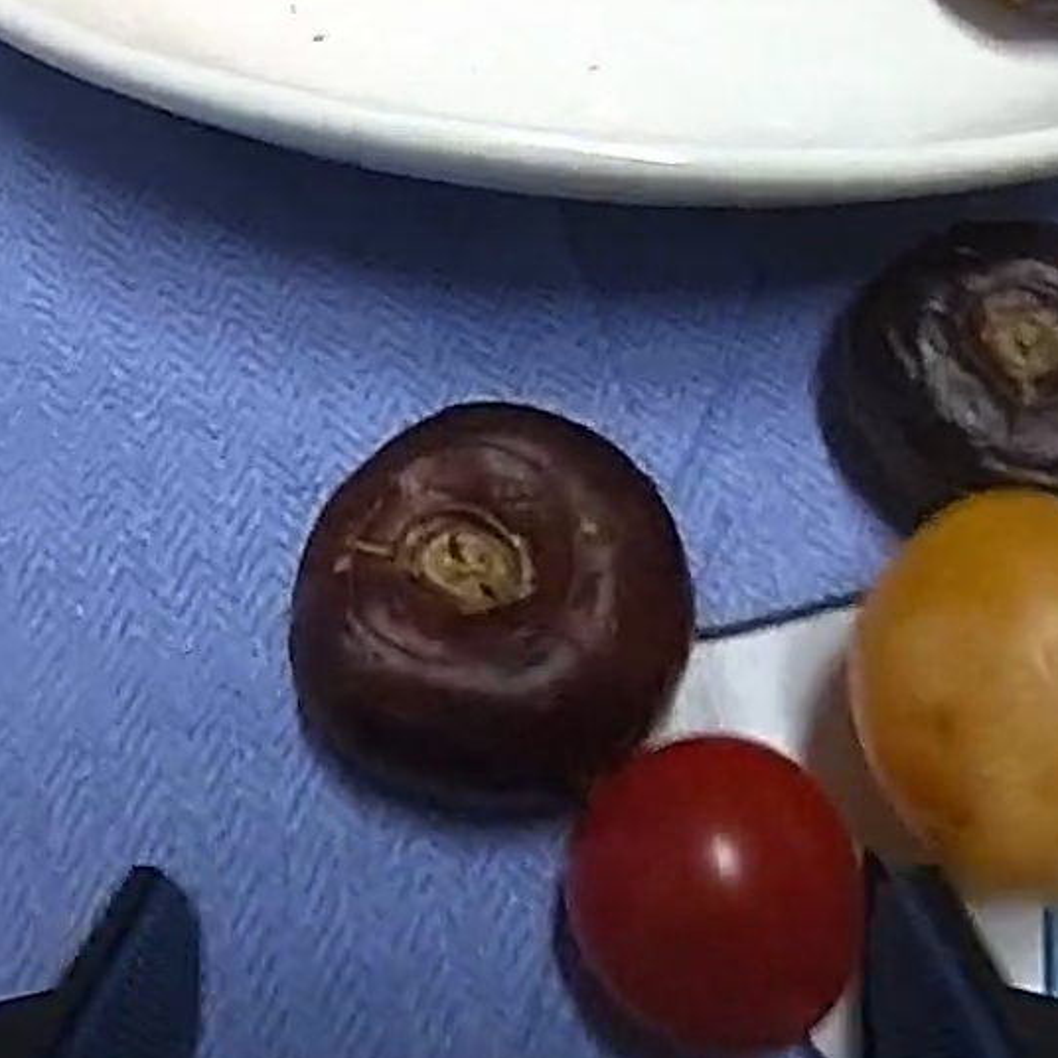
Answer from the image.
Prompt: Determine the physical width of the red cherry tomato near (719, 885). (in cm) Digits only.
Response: 2.8

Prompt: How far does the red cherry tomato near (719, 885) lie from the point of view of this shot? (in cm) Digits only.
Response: 10.3

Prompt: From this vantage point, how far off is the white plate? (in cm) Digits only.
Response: 15.5

